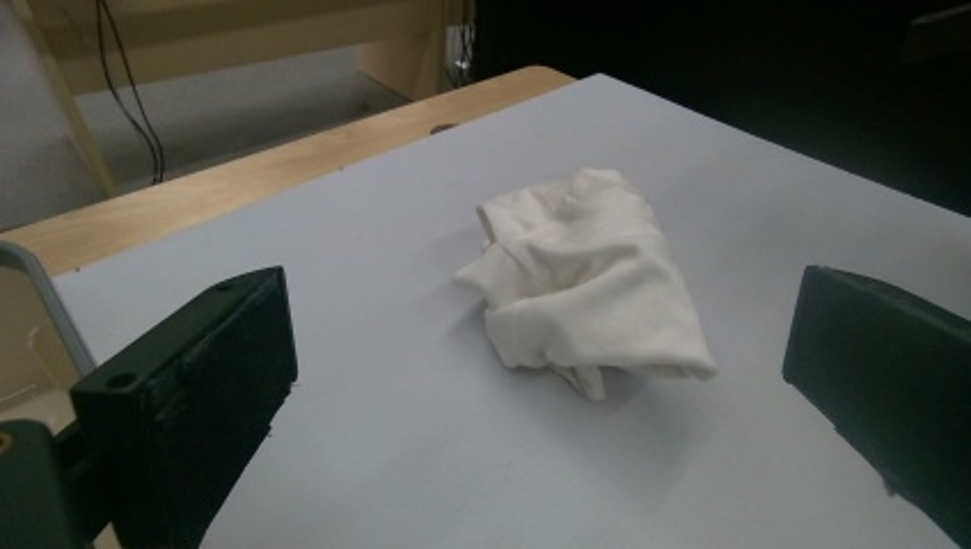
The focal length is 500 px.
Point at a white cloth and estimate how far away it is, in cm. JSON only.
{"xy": [575, 273], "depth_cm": 25.8}
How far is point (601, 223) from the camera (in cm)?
26.7
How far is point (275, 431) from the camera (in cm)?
25.5
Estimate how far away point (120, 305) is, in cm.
30.6
